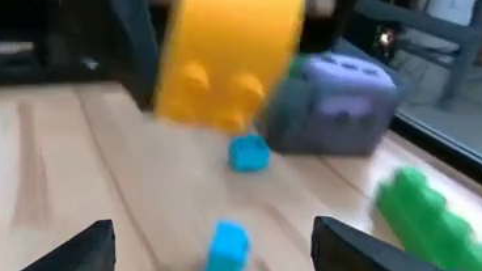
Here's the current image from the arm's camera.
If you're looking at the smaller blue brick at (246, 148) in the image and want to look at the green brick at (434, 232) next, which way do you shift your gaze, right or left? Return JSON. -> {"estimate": "right"}
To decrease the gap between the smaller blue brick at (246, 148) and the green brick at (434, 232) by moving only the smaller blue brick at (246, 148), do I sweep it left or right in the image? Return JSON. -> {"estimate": "right"}
